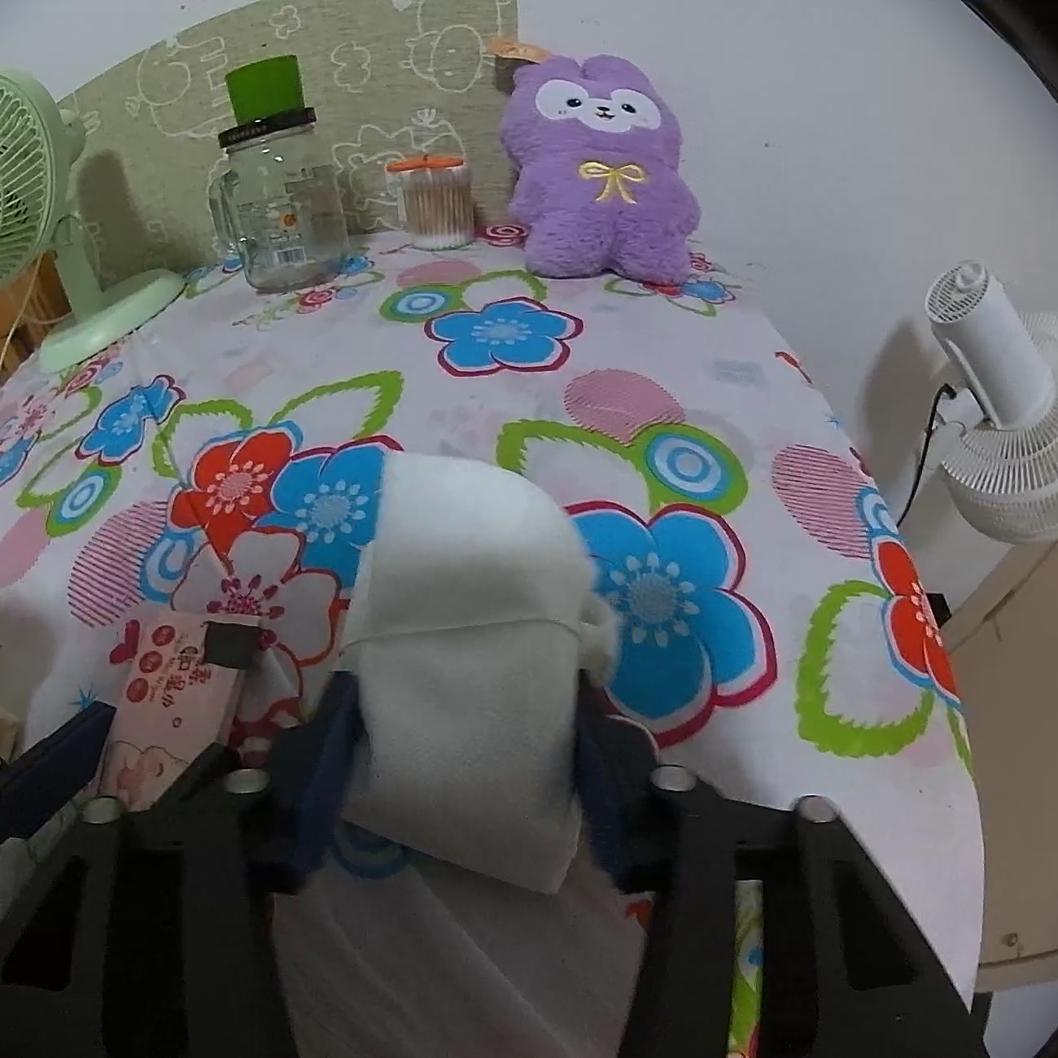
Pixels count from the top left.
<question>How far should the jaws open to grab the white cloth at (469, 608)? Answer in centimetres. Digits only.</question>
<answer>5.4</answer>
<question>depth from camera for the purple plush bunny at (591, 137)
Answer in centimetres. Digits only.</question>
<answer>23.6</answer>
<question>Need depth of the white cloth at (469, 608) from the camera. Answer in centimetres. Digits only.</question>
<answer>10.8</answer>
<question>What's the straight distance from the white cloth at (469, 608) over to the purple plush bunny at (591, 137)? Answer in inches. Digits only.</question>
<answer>12.9</answer>
